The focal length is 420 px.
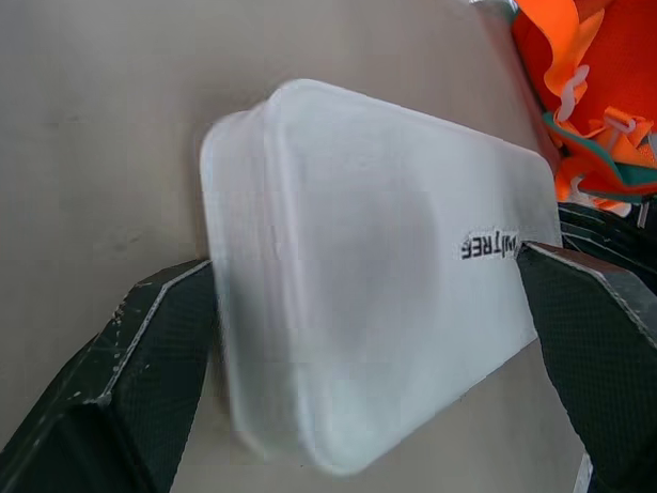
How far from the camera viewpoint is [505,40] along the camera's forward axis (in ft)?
1.007

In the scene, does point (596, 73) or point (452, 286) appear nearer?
point (452, 286)

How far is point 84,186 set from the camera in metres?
0.084

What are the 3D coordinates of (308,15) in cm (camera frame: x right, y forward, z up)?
(-0.7, 14.4, 8.0)

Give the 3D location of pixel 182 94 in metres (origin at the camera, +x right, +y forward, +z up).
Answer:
(-0.036, 0.103, 0.037)

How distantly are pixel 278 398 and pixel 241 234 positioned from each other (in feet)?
0.116

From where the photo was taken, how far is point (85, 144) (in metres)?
0.085

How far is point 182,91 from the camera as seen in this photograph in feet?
0.338

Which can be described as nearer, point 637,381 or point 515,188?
point 637,381

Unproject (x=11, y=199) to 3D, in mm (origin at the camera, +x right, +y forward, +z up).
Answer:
(-57, 75, 8)

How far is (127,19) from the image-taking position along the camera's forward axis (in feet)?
0.316

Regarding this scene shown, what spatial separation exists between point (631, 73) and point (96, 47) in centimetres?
34.0

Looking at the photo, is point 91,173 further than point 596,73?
No

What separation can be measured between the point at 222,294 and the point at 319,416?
3.3 centimetres

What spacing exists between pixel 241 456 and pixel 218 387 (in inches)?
0.64

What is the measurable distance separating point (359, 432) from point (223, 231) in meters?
0.053

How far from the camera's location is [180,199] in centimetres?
9.7

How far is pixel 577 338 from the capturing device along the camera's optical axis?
0.075 meters

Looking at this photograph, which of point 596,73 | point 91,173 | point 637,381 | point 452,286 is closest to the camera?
point 637,381

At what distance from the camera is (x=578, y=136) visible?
320 millimetres

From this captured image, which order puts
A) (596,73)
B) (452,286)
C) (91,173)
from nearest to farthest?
(91,173) → (452,286) → (596,73)

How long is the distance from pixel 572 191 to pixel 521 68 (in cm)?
12.2

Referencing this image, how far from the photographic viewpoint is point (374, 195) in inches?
4.02
